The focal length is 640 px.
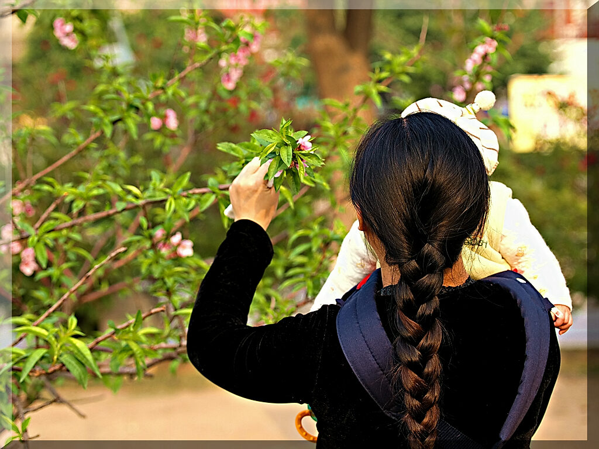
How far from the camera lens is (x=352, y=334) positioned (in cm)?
108

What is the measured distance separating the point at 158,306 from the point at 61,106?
132cm

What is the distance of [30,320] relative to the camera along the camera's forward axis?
245 centimetres

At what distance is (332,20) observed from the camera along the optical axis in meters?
5.82

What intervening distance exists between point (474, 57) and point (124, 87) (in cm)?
141

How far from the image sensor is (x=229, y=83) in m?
2.93

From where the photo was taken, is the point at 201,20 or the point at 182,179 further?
the point at 201,20

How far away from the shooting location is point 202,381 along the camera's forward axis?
5.44 metres

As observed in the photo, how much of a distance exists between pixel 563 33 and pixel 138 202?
46.2ft

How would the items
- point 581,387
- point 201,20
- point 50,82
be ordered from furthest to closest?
point 50,82, point 581,387, point 201,20

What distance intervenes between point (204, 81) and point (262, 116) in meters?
1.22

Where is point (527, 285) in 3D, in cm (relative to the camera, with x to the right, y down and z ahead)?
(43, 12, 120)

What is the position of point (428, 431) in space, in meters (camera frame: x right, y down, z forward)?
(0.21, 0.34, 1.04)

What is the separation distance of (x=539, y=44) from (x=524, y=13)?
7.21 ft

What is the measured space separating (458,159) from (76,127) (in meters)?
5.33

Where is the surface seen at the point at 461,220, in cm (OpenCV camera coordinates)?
(27, -1, 107)

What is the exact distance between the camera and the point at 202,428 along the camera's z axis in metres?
4.46

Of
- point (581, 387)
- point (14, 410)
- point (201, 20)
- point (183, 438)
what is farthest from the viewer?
point (581, 387)

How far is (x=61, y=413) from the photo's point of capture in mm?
4711

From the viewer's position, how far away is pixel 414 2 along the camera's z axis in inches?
561

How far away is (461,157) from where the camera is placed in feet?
3.55

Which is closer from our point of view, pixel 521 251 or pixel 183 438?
pixel 521 251

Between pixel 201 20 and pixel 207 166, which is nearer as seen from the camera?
pixel 201 20
